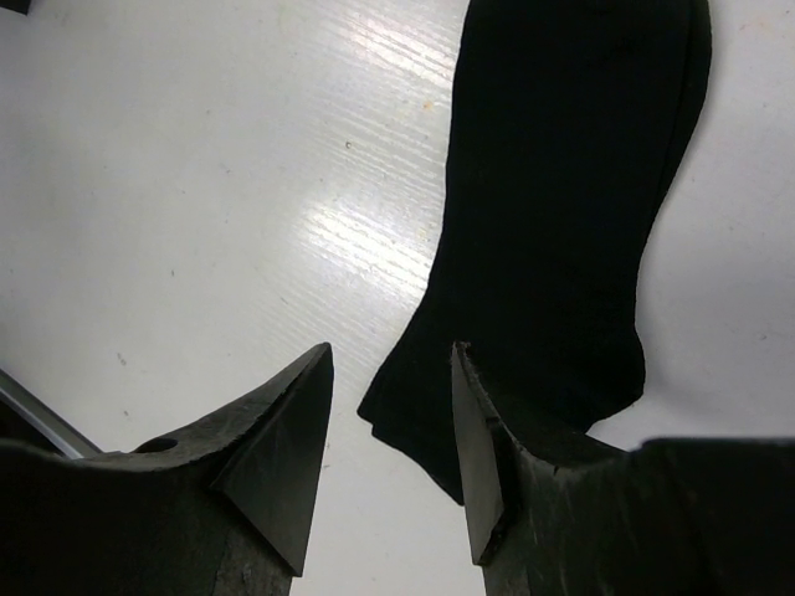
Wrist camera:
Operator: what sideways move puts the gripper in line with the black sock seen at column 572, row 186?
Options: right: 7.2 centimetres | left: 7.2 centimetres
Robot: right: 7.2 centimetres
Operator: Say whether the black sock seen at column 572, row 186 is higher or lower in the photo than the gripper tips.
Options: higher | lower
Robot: higher
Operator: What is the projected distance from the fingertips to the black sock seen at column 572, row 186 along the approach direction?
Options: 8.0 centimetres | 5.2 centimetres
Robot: 8.0 centimetres
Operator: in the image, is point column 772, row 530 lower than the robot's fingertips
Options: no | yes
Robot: yes
